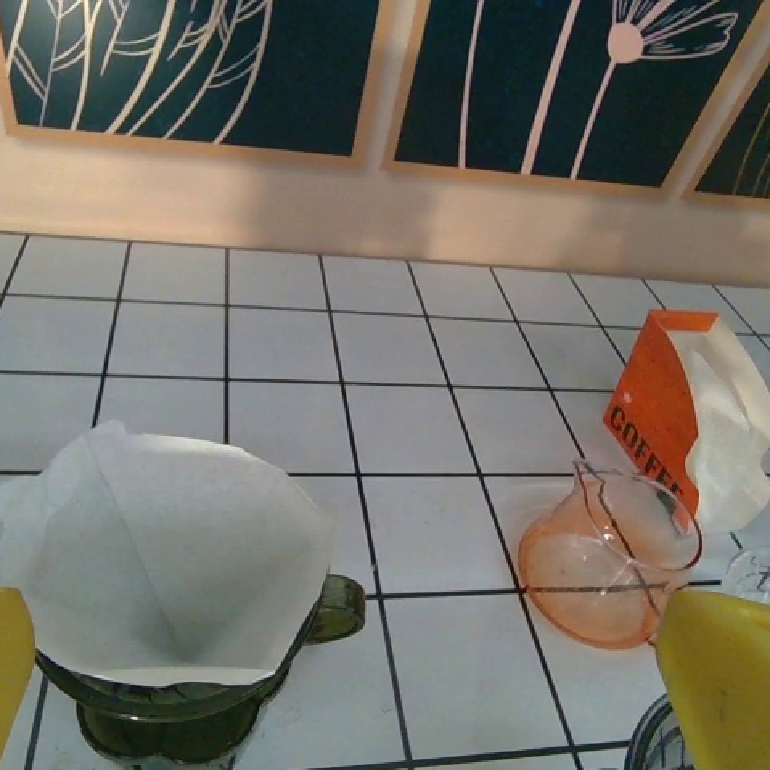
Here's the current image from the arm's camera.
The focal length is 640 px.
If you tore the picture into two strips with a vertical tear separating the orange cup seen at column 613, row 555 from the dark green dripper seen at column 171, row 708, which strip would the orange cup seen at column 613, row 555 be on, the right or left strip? Right
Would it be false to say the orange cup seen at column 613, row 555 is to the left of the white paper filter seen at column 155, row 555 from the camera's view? Yes
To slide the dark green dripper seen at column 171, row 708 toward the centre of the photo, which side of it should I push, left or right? Left
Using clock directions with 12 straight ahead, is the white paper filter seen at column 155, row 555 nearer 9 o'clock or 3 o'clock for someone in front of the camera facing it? 3 o'clock
